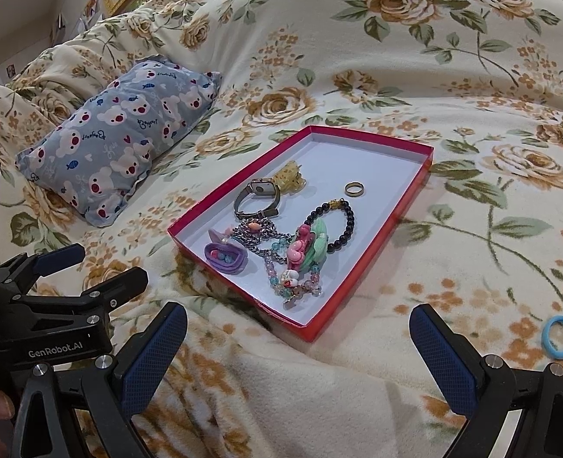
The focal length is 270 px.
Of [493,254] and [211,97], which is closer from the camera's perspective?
[493,254]

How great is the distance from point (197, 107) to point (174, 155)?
0.154 metres

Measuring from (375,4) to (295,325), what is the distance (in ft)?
1.995

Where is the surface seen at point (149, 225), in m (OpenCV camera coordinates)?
(-0.215, -0.005, 0.398)

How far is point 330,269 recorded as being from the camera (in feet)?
0.741

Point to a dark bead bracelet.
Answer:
[345, 220]

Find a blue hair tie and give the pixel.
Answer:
(559, 337)

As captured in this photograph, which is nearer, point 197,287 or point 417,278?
point 417,278

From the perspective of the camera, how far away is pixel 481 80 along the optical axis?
14.13 inches

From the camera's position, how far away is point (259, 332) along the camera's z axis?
0.638 ft

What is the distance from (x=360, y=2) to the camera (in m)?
0.398

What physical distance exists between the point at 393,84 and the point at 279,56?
0.881ft

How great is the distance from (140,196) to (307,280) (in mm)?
440

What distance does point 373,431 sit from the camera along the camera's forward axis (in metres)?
0.110

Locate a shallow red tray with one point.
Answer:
[362,242]

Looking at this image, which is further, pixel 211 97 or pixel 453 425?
pixel 211 97

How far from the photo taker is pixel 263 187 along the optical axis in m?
0.323

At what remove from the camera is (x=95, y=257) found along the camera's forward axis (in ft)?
1.238

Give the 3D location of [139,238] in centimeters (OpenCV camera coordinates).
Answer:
(-22.4, 1.6, 37.7)

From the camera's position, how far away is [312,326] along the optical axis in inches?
6.69
